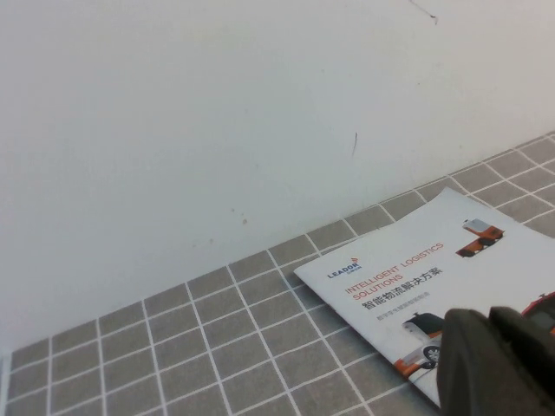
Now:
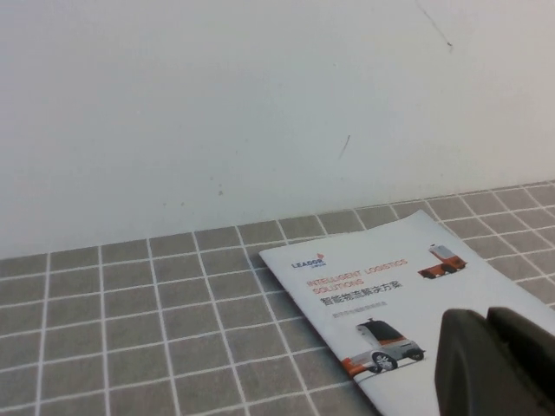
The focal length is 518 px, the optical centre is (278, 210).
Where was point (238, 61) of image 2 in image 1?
[224, 94]
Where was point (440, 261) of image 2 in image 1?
[477, 235]
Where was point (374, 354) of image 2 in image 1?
[425, 350]
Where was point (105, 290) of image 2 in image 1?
[154, 343]
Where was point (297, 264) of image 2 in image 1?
[333, 274]
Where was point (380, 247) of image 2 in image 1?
[412, 236]
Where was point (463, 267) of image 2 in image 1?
[501, 236]
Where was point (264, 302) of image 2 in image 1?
[308, 320]
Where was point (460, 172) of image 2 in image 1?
[479, 139]
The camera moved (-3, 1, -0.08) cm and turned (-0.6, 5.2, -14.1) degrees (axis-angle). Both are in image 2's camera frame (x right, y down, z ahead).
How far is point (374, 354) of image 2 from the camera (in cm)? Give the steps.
Same point in image 1: (425, 350)
Lens distortion: small
With the camera's turn undone = (425, 350) rotated by (0.6, -5.2, 14.1) degrees = (339, 367)
Parallax in x = 339 - 374 = -35 px
Pixels from centre = 339 - 278 = 61 px
Depth = (focal length * move right - pixels from centre * move ahead) / parallax = (518 * (-3) - 61 * (-0.08)) / (-35) = (-1554 - (-4.88)) / (-35) = -1549.12 / (-35) = 44.3 cm
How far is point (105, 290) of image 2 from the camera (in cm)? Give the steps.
Same point in image 1: (154, 343)
Lens distortion: small
With the camera's turn undone = (154, 343) rotated by (0.6, -5.2, 14.1) degrees = (75, 300)
Parallax in x = 75 - 105 = -30 px
Pixels from centre = 75 - 278 = -203 px
Depth = (focal length * move right - pixels from centre * move ahead) / parallax = (518 * (-3) - (-203) * (-0.08)) / (-30) = (-1554 - 16.24) / (-30) = -1570.24 / (-30) = 52.3 cm
